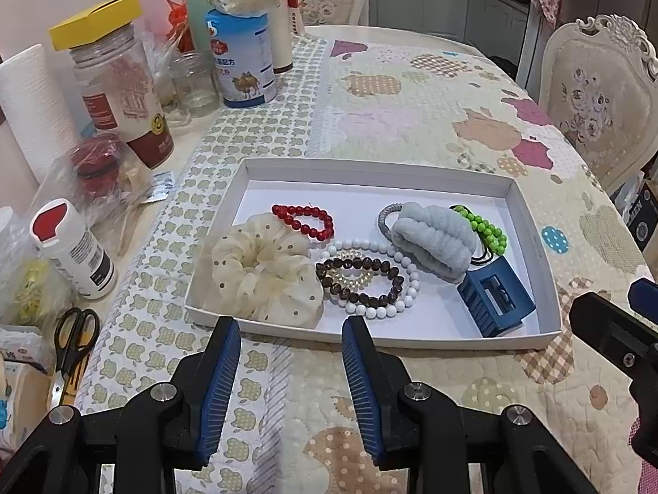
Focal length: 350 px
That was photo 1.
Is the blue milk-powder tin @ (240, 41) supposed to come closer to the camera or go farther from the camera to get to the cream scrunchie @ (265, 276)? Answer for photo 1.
closer
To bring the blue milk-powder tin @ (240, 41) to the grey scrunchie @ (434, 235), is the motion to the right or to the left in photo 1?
right
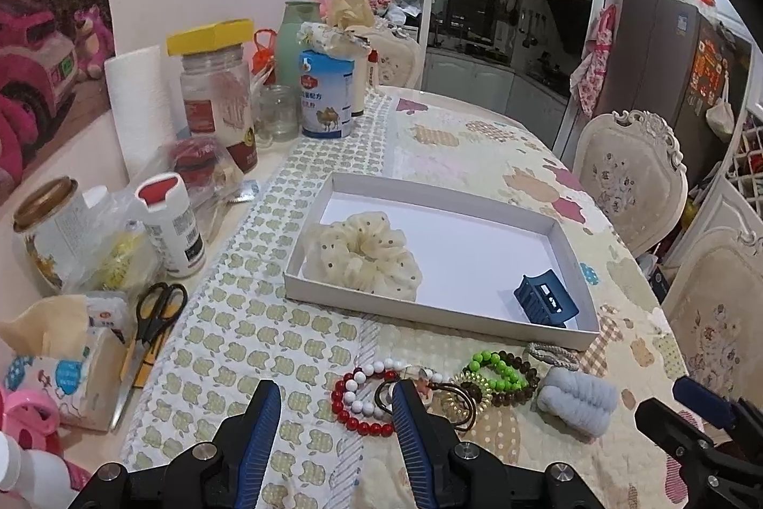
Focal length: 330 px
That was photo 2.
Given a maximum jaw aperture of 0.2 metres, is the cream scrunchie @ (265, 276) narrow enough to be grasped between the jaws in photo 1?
yes
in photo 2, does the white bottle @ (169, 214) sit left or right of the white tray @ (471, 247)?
left
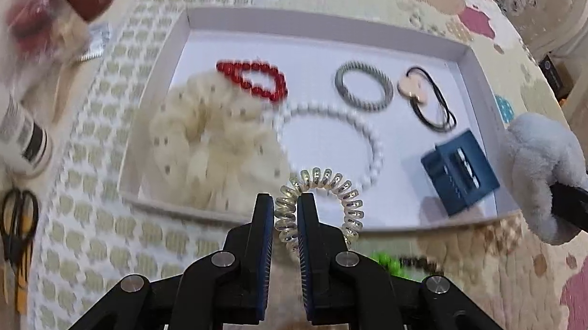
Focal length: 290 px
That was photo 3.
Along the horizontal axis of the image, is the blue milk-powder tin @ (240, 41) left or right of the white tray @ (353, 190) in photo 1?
left
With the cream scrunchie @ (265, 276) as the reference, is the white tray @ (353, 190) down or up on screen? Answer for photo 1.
up
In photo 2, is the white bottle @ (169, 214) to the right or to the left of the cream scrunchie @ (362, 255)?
left
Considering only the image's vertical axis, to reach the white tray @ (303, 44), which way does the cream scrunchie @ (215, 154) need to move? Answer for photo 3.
up
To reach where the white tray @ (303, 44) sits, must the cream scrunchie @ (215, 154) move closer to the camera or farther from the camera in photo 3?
farther
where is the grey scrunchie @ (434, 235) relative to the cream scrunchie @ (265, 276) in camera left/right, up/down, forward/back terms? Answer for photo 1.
0.153 metres to the right, 0.036 metres up, 0.005 metres back
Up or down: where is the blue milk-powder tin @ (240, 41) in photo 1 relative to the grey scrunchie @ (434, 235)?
up
